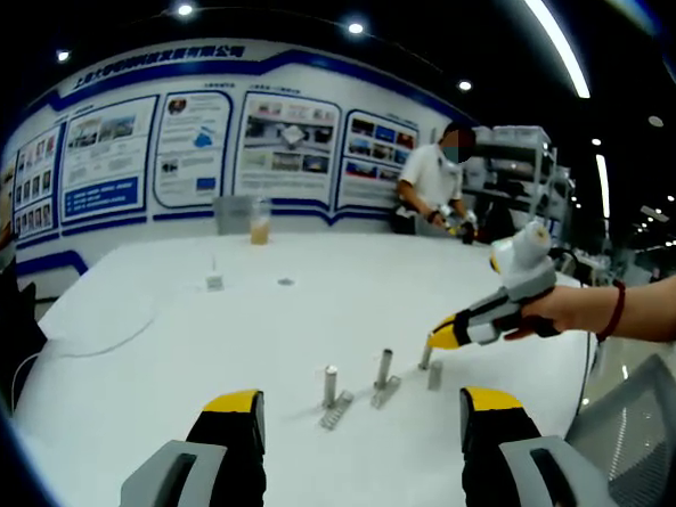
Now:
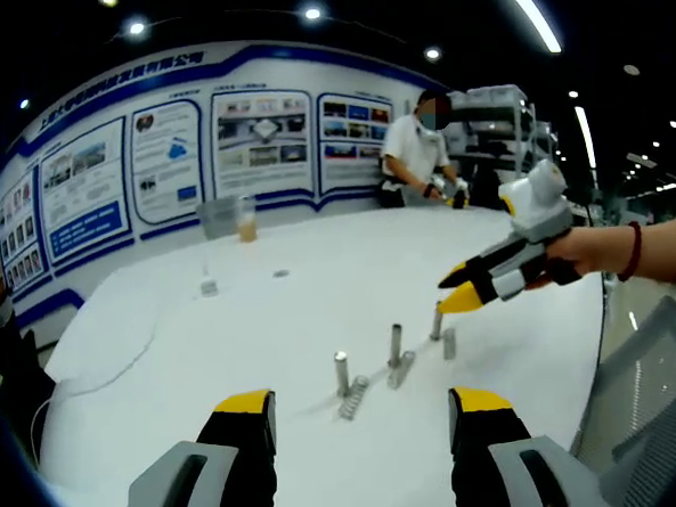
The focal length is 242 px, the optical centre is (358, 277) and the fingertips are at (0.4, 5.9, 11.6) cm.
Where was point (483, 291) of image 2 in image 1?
[461, 335]
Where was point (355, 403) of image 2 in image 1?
[337, 416]
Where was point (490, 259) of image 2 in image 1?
[476, 311]
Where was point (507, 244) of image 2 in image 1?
[493, 299]
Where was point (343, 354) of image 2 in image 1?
[334, 369]
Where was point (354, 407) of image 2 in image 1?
[335, 419]
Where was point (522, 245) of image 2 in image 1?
[503, 301]
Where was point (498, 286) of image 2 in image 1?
[473, 334]
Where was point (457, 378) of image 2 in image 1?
[438, 407]
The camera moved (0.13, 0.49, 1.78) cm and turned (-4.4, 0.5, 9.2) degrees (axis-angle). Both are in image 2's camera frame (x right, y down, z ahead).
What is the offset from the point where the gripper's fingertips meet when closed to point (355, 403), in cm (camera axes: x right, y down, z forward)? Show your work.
Same point in image 1: (337, 416)
Lens distortion: too large to triangulate
Depth by eye ≈ 22.8 cm
Right of the camera ≈ -0.3 cm
Down from the camera ≈ 13.1 cm
Offset = (right, down, depth) - fingertips = (-0.3, 13.1, 22.8) - (0.4, 5.9, 11.6) = (-0.7, 7.2, 11.2) cm
Is that point where the fingertips would close? no
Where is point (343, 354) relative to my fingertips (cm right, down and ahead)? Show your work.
Same point in image 1: (334, 369)
Lens distortion: small
With the camera's turn undone = (334, 369) rotated by (4.4, -0.5, -9.2) degrees = (346, 351)
Parallax in x = 346 - 343 = 3 px, too small to triangulate
Depth by eye ≈ 22.1 cm
Right of the camera ≈ -1.4 cm
Down from the camera ≈ 7.3 cm
Offset = (right, down, depth) - fingertips = (-1.4, 7.3, 22.1) - (0.4, 5.9, 11.6) = (-1.8, 1.4, 10.5) cm
Is that point where the fingertips would close? no
